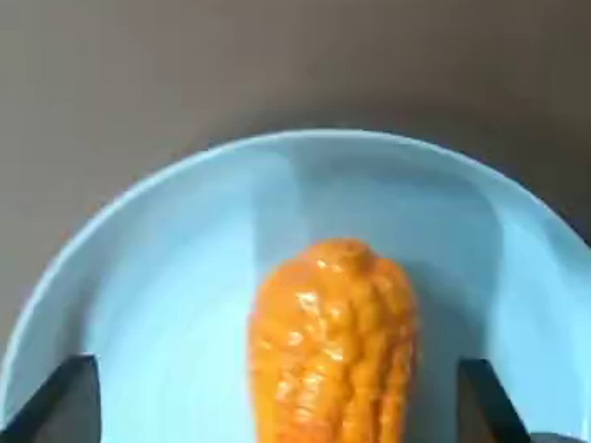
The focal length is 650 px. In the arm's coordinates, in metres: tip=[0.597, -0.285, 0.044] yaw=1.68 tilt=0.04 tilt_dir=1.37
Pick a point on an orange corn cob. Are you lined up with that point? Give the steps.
Orange corn cob: pixel (333, 358)
Spot straight below the gripper: (282, 365)
Gap right in the image ≈ 0.012 m
Gap up in the image ≈ 0.003 m
Image right, in the arm's axes = (cos(yaw), sin(yaw)) = (cos(1.68), sin(1.68)) = (-0.109, 0.994)
Image up, in the arm's axes = (-sin(yaw), cos(yaw)) = (-0.994, -0.109)
Move = gap right × image right + gap up × image up = 0.012 × (-0.109, 0.994) + 0.003 × (-0.994, -0.109) = (-0.004, 0.012) m
New position = tip + move = (0.597, -0.285) + (-0.004, 0.012) = (0.593, -0.273) m
Distance to move = √((-0.004)² + 0.012²) = 0.013 m
Lined up (within 0.02 m)? 0.013 < 0.02, so yes
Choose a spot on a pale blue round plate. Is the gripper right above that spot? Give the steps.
Pale blue round plate: pixel (156, 291)
Spot straight below the gripper: (282, 365)
Gap right in the image ≈ -0.038 m
Gap up in the image ≈ 0.006 m
Image right, in the arm's axes = (cos(yaw), sin(yaw)) = (cos(1.68), sin(1.68)) = (-0.109, 0.994)
Image up, in the arm's axes = (-sin(yaw), cos(yaw)) = (-0.994, -0.109)
Move = gap right × image right + gap up × image up = -0.038 × (-0.109, 0.994) + 0.006 × (-0.994, -0.109) = (-0.002, -0.038) m
New position = tip + move = (0.597, -0.285) + (-0.002, -0.038) = (0.595, -0.323) m
Distance to move = √((-0.002)² + (-0.038)²) = 0.038 m
Lined up (within 0.02 m)? 0.038 ≥ 0.02, so no
